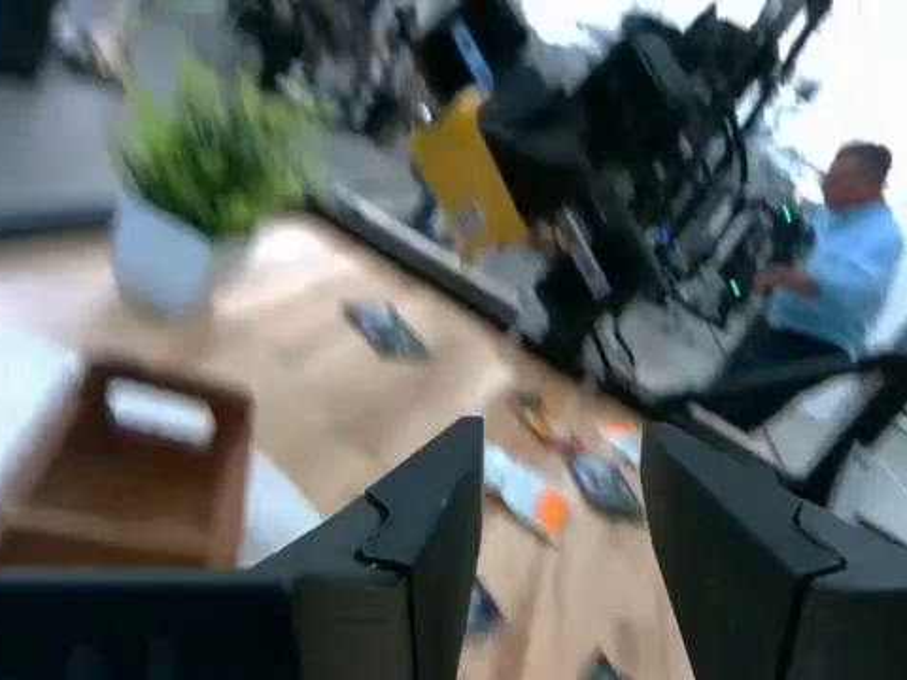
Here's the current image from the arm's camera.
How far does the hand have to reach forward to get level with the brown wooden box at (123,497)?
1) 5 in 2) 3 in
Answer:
1)
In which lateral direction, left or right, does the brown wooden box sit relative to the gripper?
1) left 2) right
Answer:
1)
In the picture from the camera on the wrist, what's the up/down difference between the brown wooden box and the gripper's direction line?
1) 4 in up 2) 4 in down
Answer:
2)
